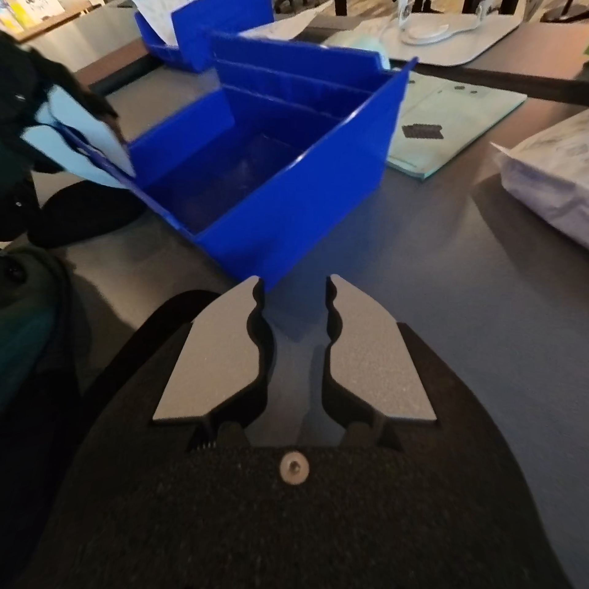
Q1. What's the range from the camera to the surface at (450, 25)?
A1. About 41 cm.

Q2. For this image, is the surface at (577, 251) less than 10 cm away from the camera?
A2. No.

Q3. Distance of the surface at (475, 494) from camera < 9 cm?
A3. Yes.

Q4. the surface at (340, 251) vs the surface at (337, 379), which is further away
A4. The surface at (340, 251).

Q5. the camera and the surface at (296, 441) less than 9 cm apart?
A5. No.

